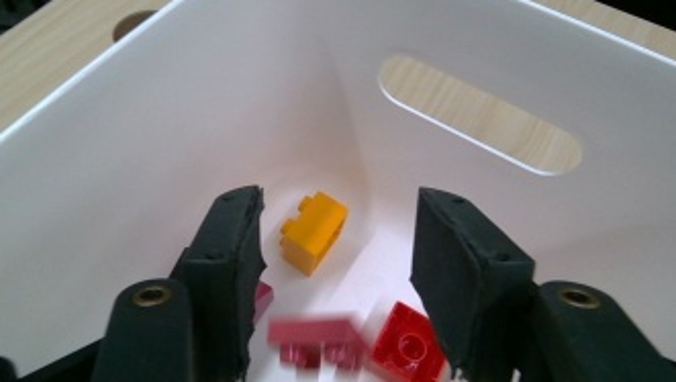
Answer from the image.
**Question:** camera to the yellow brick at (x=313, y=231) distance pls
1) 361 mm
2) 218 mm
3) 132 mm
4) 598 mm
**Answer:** 2

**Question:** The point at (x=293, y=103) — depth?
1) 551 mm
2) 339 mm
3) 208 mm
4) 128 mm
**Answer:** 3

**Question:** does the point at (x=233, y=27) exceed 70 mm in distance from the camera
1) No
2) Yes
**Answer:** 2

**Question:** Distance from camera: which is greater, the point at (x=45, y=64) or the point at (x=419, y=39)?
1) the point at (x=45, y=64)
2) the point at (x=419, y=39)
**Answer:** 1

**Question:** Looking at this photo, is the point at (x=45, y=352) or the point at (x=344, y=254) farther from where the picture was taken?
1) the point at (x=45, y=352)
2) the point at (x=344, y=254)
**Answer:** 2

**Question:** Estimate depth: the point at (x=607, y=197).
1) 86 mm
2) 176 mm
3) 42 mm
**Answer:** 2

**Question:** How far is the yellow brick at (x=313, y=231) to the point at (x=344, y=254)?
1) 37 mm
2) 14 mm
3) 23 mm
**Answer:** 1

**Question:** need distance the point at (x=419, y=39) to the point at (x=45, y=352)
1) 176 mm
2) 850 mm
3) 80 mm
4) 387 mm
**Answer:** 1

